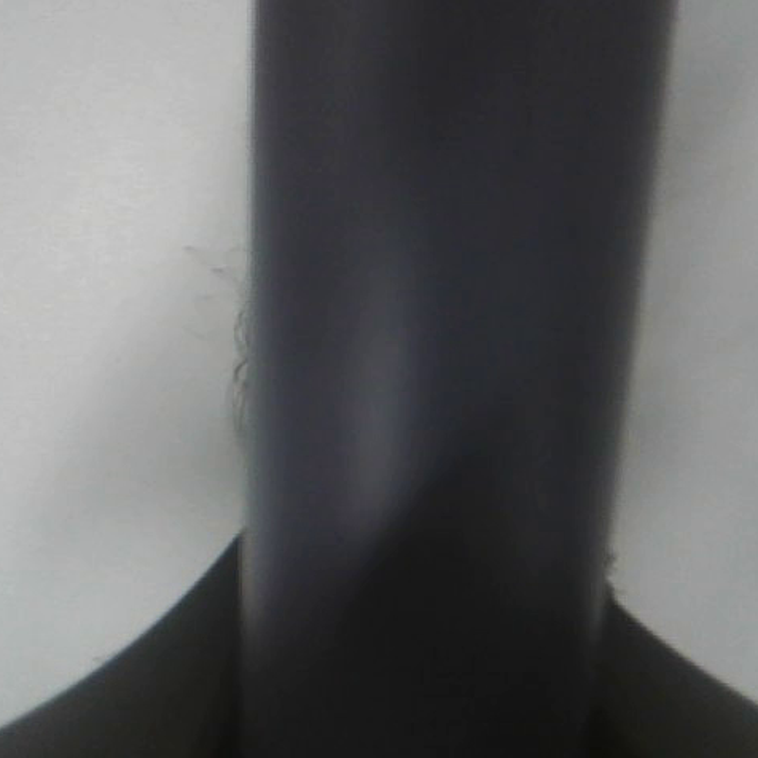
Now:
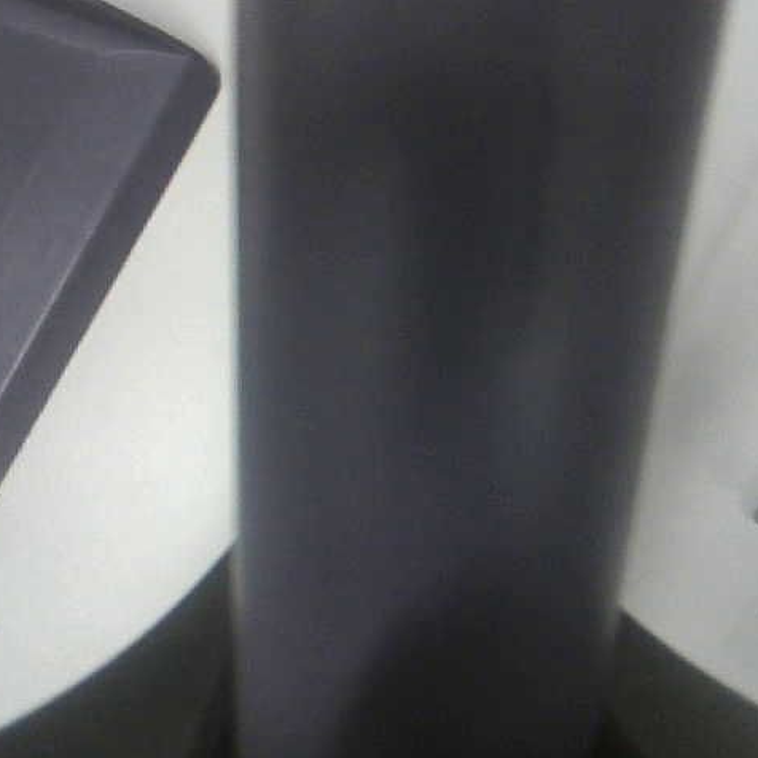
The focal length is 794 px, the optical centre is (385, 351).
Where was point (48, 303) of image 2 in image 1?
out of view
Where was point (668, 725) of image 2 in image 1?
on the gripper
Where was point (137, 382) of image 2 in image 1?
out of view
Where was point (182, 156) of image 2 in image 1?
out of view
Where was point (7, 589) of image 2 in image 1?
out of view
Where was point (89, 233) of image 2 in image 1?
out of view
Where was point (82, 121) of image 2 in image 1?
out of view
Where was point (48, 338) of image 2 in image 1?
out of view
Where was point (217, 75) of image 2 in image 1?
out of view
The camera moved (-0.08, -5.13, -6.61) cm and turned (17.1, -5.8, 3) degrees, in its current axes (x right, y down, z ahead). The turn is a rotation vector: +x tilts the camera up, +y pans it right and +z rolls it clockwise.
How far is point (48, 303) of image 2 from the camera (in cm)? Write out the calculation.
Match in image 1: out of view, so can't triangulate
Estimated depth ≈ 21.4 cm
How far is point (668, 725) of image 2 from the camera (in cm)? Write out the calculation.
Match in image 1: it moves with the camera, so can't triangulate
Estimated depth ≈ 7.0 cm
